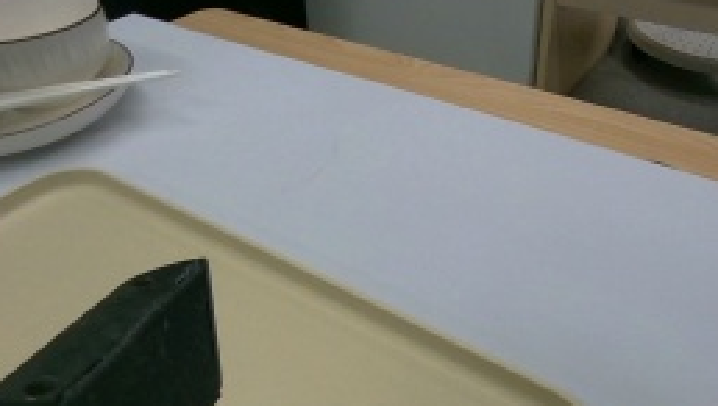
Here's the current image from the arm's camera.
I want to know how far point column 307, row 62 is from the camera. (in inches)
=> It's about 22.8 inches away.
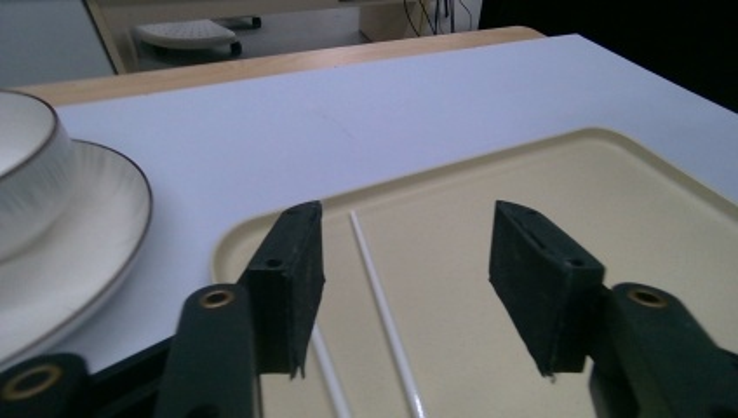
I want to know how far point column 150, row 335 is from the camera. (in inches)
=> It's about 8.0 inches away.
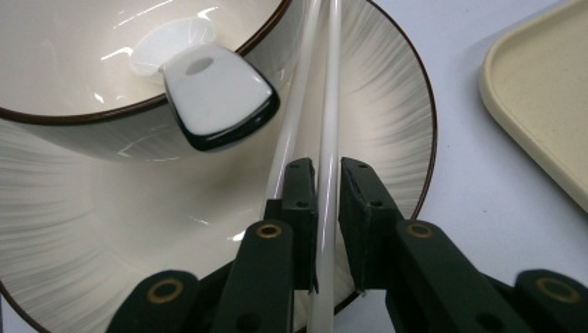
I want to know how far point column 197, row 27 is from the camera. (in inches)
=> It's about 5.6 inches away.
